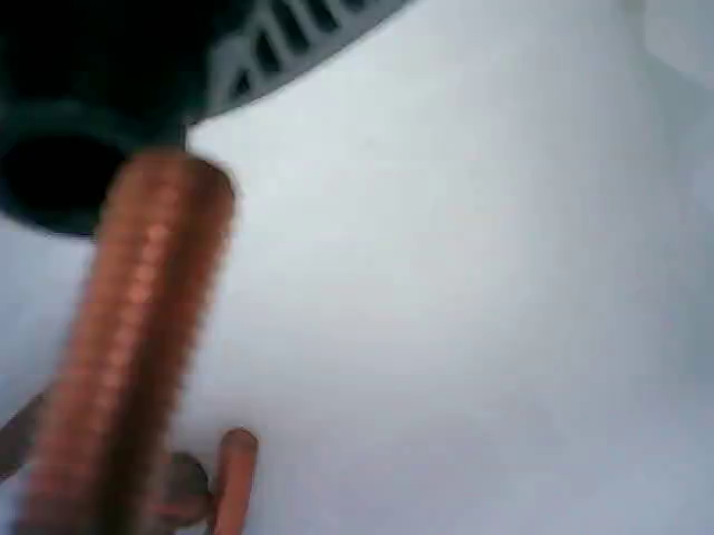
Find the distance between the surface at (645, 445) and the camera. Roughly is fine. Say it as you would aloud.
One hundred ninety-nine millimetres.
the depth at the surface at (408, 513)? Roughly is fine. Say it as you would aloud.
One hundred ninety-nine millimetres.
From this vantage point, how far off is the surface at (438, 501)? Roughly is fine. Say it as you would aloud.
Two hundred millimetres.
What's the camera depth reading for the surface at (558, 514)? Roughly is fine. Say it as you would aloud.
One hundred ninety-one millimetres.
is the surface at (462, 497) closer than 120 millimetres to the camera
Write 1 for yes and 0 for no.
0
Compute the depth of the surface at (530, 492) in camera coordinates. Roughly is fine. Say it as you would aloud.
One hundred ninety-seven millimetres.
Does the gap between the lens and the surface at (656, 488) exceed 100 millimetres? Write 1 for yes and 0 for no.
1
